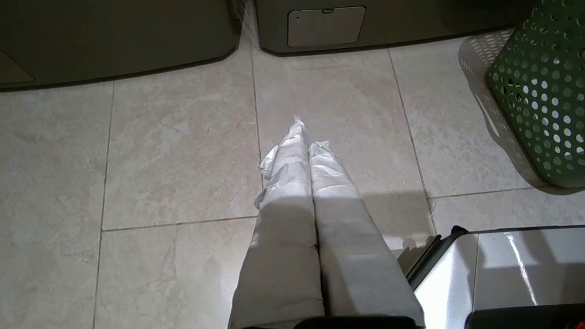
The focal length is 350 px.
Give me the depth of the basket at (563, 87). about 62.8 centimetres
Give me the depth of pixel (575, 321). about 42.7 centimetres
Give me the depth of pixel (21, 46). about 67.6 centimetres
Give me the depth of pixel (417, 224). about 72.4 centimetres
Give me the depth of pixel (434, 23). about 82.2 centimetres
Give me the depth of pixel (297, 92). about 83.0 centimetres
